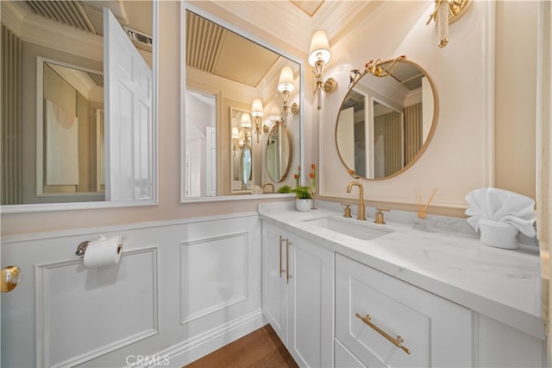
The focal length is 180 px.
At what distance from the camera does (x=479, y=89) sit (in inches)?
32.5

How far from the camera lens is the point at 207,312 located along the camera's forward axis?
48.9 inches

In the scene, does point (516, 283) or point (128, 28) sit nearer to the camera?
point (516, 283)

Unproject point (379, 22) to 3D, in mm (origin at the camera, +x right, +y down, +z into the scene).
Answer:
(685, -1066, 1206)

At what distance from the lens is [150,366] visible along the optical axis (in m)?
1.05

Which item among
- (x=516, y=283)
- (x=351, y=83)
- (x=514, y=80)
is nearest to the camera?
(x=516, y=283)

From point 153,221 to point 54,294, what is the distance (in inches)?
19.3

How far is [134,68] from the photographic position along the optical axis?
1.04 metres

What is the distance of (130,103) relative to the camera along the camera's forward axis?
1.01m

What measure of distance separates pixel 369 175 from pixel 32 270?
1.85m

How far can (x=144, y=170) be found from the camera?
3.51 feet

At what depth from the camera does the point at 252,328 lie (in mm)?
1397

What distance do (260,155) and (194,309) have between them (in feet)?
3.86

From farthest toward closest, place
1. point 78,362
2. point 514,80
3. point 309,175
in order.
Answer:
point 309,175, point 78,362, point 514,80

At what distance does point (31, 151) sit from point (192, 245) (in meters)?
0.88

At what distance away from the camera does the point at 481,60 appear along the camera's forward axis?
813 mm

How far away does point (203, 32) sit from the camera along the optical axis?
1.24 m

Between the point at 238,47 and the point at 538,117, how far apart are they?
158 cm

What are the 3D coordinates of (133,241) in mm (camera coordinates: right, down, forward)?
(-796, 320, 1021)

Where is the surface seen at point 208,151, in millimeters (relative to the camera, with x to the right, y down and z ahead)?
(-461, -220, 1247)

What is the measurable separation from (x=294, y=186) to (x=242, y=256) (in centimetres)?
75

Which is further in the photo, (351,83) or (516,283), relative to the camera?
(351,83)

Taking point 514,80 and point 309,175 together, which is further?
point 309,175
